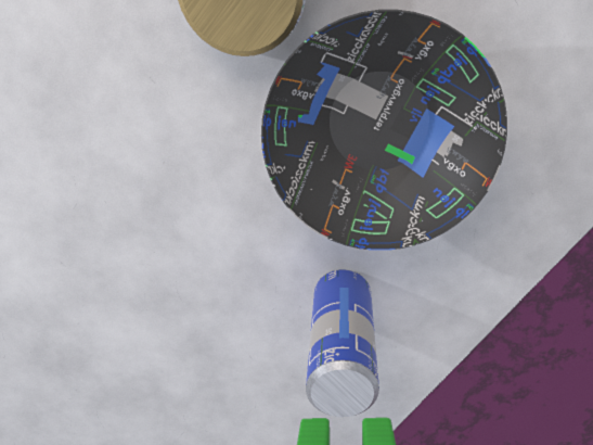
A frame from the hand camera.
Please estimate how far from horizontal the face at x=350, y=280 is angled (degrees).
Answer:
About 90°.
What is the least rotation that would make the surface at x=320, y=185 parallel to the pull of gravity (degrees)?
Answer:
About 43°.
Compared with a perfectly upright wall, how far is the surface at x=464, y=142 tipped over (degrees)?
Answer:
About 43°.
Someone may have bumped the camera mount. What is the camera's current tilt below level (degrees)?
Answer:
About 64°.
